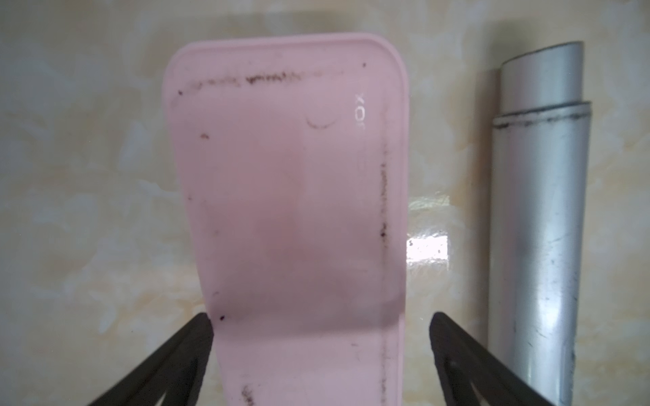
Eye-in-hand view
How much distance lies between the surface at (95,310) and the surface at (172,288), point to point in cm? Leave out the unit. 4.6
What's the range from the camera to the surface at (305,379) in cm? Leave out the unit. 10.4
What distance separates the surface at (305,379) from the surface at (176,252) in cm? Leave out the unit. 8.8
how far away is the surface at (370,289) from the surface at (254,153)
Give it in cm. Leave out the unit. 6.8
Check: the surface at (95,310) nearer than 20 cm to camera? Answer yes or no. yes
